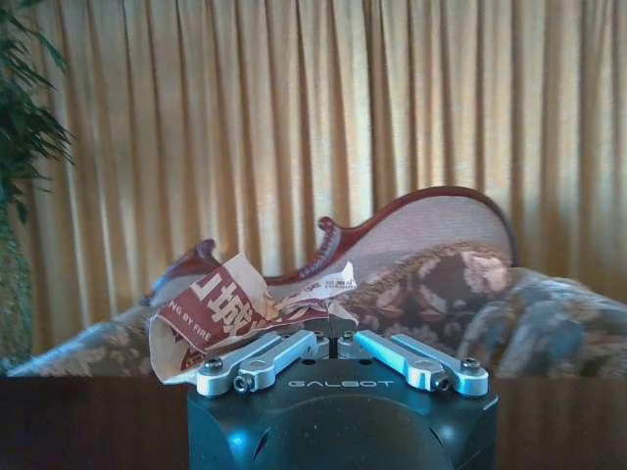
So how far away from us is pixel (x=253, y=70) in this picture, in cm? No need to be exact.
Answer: approximately 222 centimetres
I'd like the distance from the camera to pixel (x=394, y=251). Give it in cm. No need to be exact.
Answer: approximately 162 centimetres
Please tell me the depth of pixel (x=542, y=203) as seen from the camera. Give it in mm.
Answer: approximately 2163 millimetres
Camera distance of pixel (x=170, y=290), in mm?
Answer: approximately 1725 millimetres
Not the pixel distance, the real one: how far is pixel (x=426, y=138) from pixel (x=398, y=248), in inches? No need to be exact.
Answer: approximately 35 inches
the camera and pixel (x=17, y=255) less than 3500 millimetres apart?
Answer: yes
